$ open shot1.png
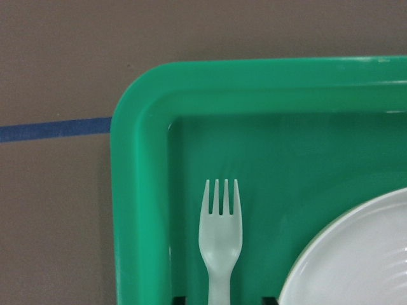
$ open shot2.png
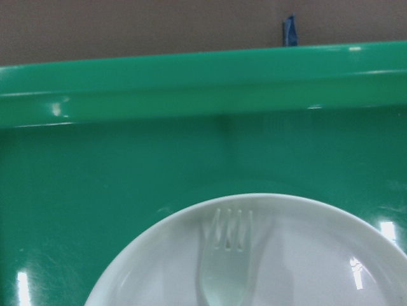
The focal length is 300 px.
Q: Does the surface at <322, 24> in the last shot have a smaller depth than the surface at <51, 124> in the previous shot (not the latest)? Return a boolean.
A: True
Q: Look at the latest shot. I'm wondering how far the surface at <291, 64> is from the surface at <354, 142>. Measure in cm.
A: 6.3 centimeters
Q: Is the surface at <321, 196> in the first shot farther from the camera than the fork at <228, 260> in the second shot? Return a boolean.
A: True
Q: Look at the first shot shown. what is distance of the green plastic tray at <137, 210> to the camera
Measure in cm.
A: 15.1 centimeters
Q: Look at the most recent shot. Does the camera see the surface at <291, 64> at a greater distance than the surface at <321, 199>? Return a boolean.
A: False
